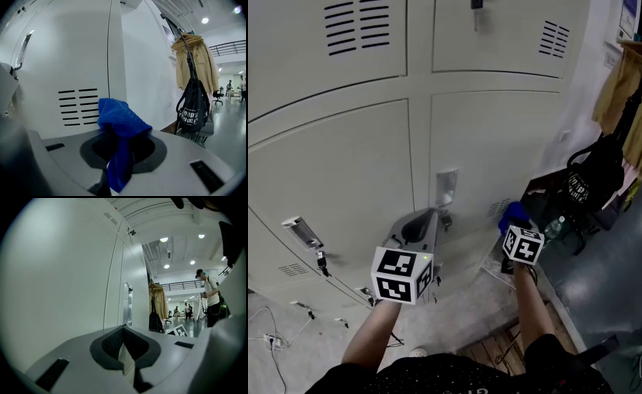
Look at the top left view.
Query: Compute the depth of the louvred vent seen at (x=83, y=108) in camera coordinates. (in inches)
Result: Roughly 3.7 inches.
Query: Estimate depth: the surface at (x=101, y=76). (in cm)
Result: Roughly 9.9 centimetres.
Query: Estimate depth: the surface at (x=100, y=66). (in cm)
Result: Roughly 9.7 centimetres.
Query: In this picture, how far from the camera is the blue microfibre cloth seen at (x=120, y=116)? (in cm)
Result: Roughly 8.7 centimetres.
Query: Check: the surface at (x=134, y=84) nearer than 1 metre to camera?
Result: Yes.
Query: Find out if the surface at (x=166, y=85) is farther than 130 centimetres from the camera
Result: No.
